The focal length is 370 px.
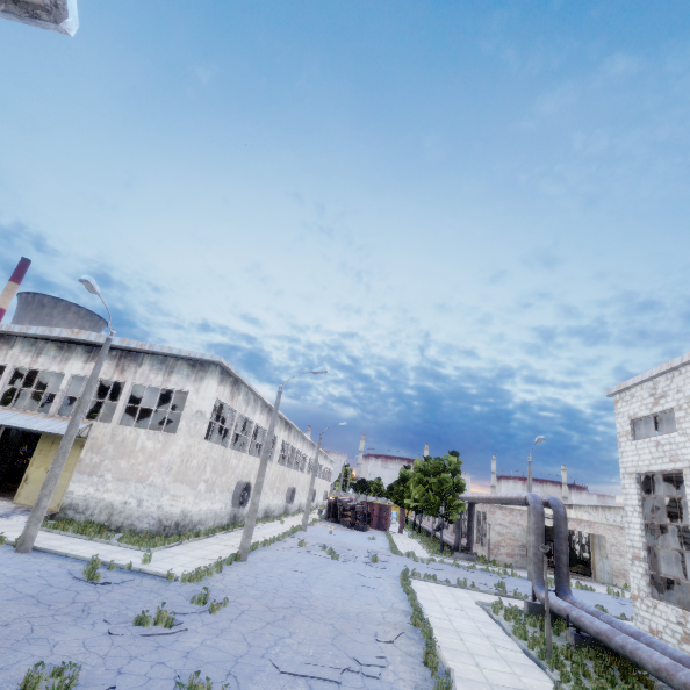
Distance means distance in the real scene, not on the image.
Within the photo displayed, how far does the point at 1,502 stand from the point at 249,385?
14794 mm

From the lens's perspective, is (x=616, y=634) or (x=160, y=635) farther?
(x=616, y=634)

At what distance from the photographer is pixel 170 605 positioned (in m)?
10.7

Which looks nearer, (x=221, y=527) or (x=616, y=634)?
(x=616, y=634)

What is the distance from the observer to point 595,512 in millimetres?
55443

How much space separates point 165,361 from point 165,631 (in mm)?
16510

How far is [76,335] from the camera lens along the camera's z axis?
23245mm

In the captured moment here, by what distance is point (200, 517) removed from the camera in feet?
73.5

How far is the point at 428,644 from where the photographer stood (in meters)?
10.3

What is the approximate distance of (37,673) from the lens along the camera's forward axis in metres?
6.04

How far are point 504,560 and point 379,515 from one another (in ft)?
58.6

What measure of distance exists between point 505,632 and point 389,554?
15.3 m

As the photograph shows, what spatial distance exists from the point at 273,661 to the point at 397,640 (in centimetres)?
450

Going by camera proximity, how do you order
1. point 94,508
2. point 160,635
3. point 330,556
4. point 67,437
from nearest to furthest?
point 160,635, point 67,437, point 94,508, point 330,556

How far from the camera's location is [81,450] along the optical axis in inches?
829

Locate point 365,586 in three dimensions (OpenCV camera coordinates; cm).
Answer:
(92, 1118, 1686)

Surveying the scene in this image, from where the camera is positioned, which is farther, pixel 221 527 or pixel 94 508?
pixel 221 527

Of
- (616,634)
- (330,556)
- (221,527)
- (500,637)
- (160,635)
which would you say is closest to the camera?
(160,635)

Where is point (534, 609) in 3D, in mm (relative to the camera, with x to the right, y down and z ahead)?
(8573, 11988, 16463)

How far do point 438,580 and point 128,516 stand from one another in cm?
1752

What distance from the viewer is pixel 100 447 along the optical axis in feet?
69.0

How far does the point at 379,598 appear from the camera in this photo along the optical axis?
50.0 feet

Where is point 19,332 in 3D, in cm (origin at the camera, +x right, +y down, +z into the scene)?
(-2086, -72, 2378)
